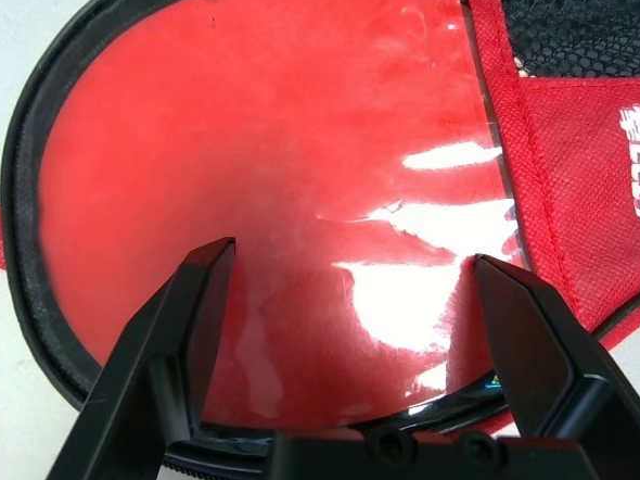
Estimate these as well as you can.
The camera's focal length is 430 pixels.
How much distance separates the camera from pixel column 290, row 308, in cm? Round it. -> 15 cm.
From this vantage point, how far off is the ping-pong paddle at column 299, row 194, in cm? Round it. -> 16 cm.
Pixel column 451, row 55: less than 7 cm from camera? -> No.
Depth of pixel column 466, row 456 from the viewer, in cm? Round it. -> 6 cm.
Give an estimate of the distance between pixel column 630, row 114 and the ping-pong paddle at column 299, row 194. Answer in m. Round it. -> 0.13 m.
